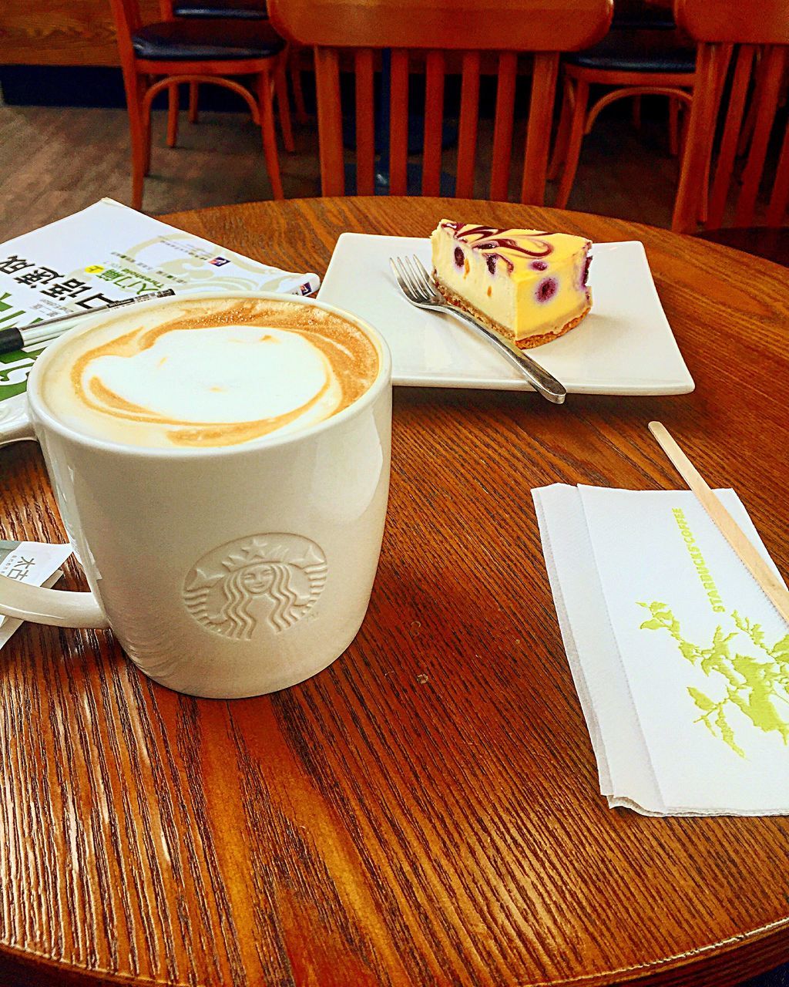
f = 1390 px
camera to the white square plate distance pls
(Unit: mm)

around 599mm

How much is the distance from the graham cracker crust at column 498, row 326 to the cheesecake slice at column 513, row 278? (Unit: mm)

around 24mm

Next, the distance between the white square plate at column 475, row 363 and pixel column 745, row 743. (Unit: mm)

around 225mm

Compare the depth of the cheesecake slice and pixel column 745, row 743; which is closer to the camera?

pixel column 745, row 743

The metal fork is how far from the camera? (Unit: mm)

around 648mm

